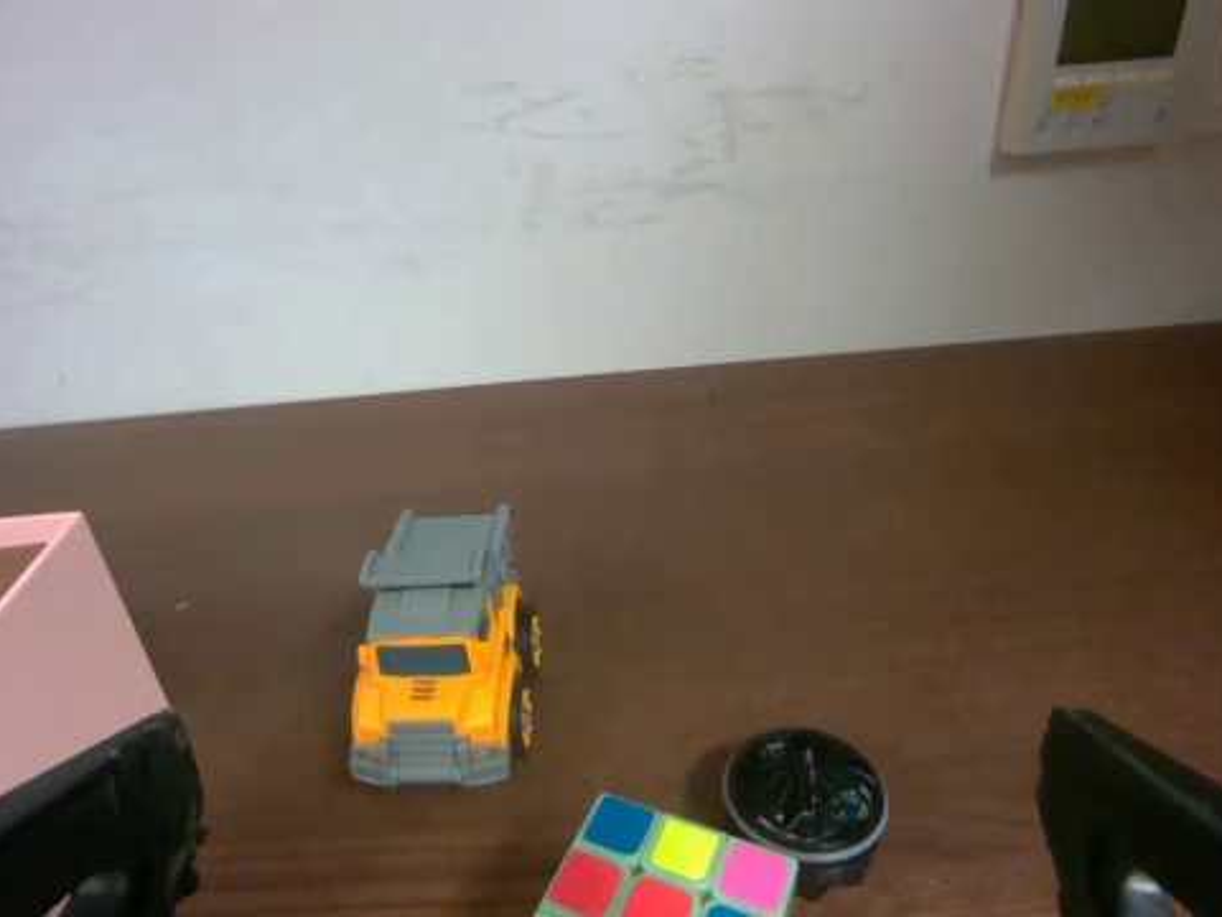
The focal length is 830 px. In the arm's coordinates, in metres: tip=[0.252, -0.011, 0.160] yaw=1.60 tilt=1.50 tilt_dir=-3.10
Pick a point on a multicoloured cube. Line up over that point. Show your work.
Multicoloured cube: at (650, 867)
Where the gripper would land: below the image
Error right in the image ≈ 0.006 m
Error up in the image ≈ 0.067 m
Image right, in the arm's axes = (cos(yaw), sin(yaw)) = (cos(1.60), sin(1.60)) = (-0.029, 1.000)
Image up, in the arm's axes = (-sin(yaw), cos(yaw)) = (-1.000, -0.029)
Move = error right * image right + error up * image up = 0.006 * (-0.029, 1.000) + 0.067 * (-1.000, -0.029) = (-0.067, 0.004) m
New position = tip + move = (0.252, -0.011) + (-0.067, 0.004) = (0.185, -0.007) m
Length of the move = sqrt((-0.067)^2 + 0.004^2) = 0.067 m
Lined up before moving (within 0.02 m)? 0.067 >= 0.02, so no
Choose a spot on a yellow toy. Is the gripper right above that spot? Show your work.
Yellow toy: at (441, 714)
Where the gripper would land: below the image
Error right in the image ≈ -0.062 m
Error up in the image ≈ 0.136 m
Image right, in the arm's axes = (cos(yaw), sin(yaw)) = (cos(1.60), sin(1.60)) = (-0.029, 1.000)
Image up, in the arm's axes = (-sin(yaw), cos(yaw)) = (-1.000, -0.029)
Move = error right * image right + error up * image up = -0.062 * (-0.029, 1.000) + 0.136 * (-1.000, -0.029) = (-0.134, -0.066) m
New position = tip + move = (0.252, -0.011) + (-0.134, -0.066) = (0.118, -0.077) m
Length of the move = sqrt((-0.134)^2 + (-0.066)^2) = 0.149 m
Lined up (within 0.02 m)? 0.149 >= 0.02, so no
